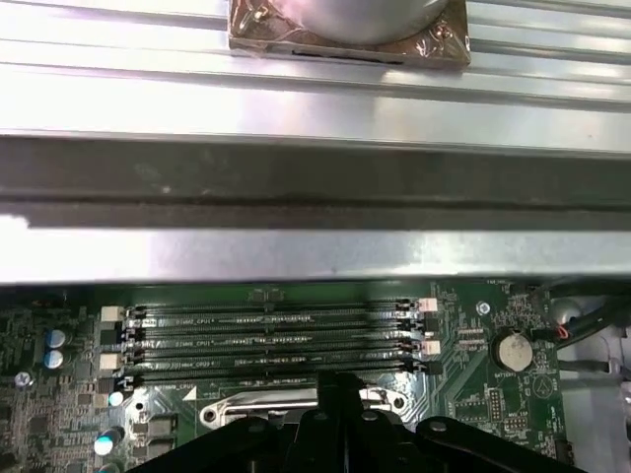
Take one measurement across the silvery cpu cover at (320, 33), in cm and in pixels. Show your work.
Actual size ≈ 15.6 cm
Endpoints: (230, 33), (467, 33)
Size in the image = 467 − 230 = 237 px
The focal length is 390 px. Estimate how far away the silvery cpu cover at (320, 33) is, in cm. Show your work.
Distance = focal length × actual size ÷ size in the image = 390 × 15.6 ÷ 237 = 25.7 cm
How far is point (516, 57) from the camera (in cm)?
27.4
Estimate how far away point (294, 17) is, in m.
0.239
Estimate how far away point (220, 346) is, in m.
0.190
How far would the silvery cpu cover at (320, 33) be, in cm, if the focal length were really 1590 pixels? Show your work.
Distance = focal length × actual size ÷ size in the image = 1590 × 15.6 ÷ 237 = 104.7 cm
